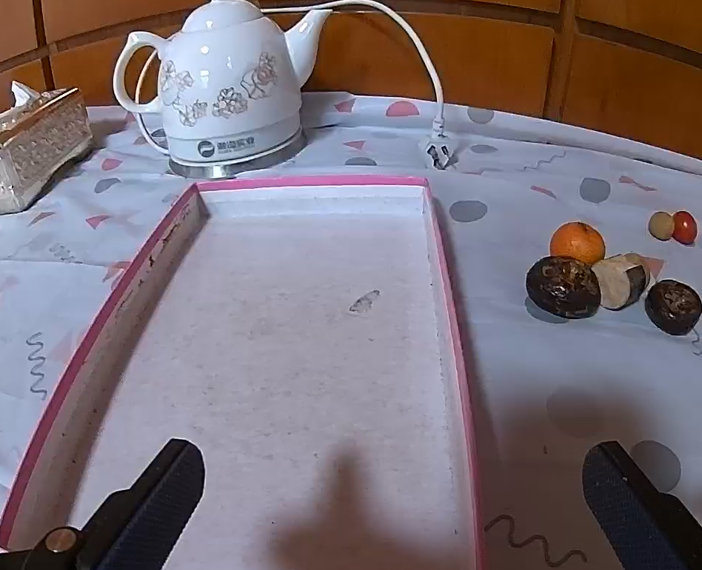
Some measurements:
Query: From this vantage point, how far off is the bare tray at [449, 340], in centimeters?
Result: approximately 21.3 centimeters
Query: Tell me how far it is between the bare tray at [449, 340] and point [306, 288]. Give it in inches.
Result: approximately 4.2 inches
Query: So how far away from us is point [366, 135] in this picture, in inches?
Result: approximately 19.8 inches
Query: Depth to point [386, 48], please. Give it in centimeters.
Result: approximately 48.5 centimeters
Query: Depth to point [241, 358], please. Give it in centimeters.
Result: approximately 23.7 centimeters
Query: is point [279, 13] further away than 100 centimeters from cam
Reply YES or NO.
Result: NO
